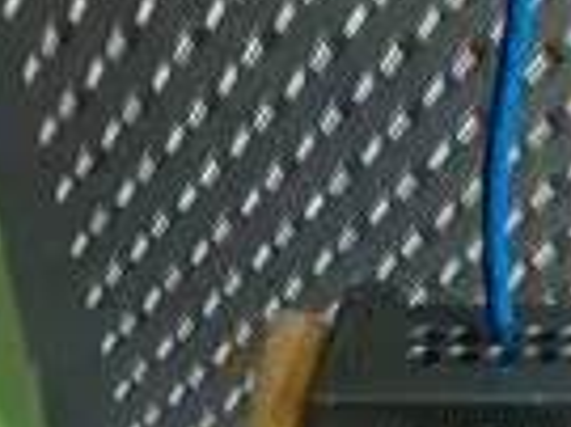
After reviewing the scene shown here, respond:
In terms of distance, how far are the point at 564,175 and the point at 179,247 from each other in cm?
12.6

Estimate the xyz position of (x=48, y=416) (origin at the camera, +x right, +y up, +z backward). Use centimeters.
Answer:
(-8.0, -7.1, -47.2)

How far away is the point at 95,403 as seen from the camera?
46.1 cm

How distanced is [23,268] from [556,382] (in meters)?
0.34

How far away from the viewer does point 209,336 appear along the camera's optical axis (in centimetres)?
42.4

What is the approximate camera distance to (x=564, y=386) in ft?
0.36

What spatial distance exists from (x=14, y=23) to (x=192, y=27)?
5.3 centimetres

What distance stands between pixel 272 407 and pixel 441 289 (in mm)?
264

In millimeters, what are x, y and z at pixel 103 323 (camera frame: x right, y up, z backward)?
(-58, -36, -437)

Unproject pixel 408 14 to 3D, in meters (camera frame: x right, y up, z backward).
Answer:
(0.031, 0.052, -0.332)

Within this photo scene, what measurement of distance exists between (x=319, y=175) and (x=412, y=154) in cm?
3.0

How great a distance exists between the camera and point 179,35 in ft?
1.19

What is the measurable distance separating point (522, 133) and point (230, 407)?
0.15 m

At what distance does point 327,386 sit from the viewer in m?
0.12

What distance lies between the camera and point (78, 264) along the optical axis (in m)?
0.42

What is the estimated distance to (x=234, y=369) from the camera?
429 millimetres

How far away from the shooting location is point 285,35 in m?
0.35

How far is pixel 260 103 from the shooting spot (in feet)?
1.20
